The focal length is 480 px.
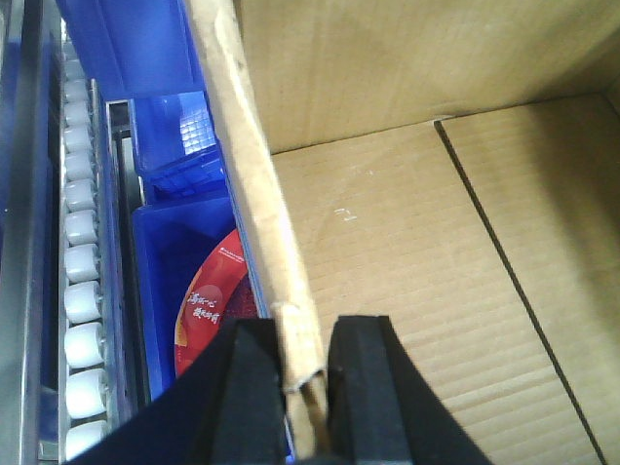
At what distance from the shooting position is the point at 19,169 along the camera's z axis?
1.320 feet

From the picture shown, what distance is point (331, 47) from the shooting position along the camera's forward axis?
0.249m

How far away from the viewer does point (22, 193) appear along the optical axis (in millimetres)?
392

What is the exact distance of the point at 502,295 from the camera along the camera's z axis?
1.020 ft

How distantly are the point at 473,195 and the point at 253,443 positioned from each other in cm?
29.2

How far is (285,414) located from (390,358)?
0.022m

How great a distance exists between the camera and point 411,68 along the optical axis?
0.936 ft

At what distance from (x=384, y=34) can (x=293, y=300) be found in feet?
0.648

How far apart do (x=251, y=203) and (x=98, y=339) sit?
33.7 cm

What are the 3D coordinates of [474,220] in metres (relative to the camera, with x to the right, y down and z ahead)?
(0.110, -0.008, 0.327)

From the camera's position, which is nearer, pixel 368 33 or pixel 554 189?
pixel 368 33

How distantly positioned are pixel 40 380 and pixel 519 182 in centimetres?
36.8

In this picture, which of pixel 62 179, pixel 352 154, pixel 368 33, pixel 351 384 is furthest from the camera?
pixel 62 179

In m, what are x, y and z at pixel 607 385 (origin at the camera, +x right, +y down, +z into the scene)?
(0.179, 0.092, 0.300)

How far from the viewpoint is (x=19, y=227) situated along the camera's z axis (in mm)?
379

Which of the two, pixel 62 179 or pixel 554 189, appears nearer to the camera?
pixel 554 189

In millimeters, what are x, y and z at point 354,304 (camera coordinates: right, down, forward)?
(27, 44, 298)

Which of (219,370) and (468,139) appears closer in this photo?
(219,370)

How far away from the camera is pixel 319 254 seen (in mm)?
309

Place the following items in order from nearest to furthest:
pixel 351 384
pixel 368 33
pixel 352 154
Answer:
1. pixel 351 384
2. pixel 368 33
3. pixel 352 154

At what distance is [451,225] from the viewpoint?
324mm

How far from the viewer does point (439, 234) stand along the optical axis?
321 mm

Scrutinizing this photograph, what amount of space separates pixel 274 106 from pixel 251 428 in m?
0.233
